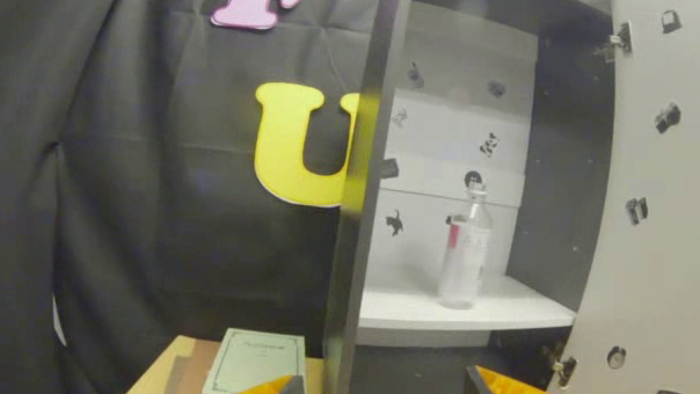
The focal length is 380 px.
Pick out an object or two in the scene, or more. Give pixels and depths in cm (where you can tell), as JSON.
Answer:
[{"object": "clear bottle", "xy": [464, 257]}, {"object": "dark cabinet", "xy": [370, 153], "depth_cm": 42.2}, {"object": "white shelf", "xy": [410, 309], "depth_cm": 50.0}]

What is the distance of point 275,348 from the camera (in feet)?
2.318

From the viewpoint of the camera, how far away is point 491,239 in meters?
0.753

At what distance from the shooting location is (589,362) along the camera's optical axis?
1.329 feet

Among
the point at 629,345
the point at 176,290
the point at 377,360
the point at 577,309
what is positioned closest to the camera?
the point at 629,345

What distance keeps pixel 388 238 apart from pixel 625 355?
50.6cm

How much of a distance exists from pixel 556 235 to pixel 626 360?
0.306 metres

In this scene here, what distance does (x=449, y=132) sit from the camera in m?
0.733

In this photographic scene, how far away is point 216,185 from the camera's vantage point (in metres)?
0.883

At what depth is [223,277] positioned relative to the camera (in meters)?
0.889

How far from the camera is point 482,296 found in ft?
1.919

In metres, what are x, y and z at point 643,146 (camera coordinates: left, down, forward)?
(-0.405, -0.080, 0.391)

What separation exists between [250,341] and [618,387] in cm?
69.0

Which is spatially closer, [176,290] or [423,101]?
[423,101]

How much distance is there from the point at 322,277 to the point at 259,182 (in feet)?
1.026

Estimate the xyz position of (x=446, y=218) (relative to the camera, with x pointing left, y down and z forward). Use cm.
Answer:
(-19.9, 5.1, 74.4)

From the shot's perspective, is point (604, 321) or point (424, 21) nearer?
point (604, 321)

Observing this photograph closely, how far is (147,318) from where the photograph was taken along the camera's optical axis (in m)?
0.849
